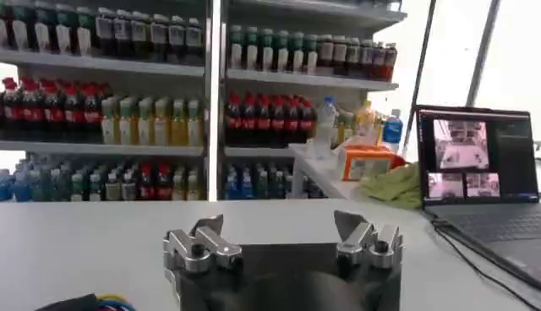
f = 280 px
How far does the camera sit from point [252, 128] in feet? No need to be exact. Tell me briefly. Roughly 4 ft from the viewpoint.
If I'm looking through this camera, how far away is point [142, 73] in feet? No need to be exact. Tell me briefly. Roughly 5 ft from the viewpoint.
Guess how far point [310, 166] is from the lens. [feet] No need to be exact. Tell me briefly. Maybe 3 ft.
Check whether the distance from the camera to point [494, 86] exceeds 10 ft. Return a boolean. false
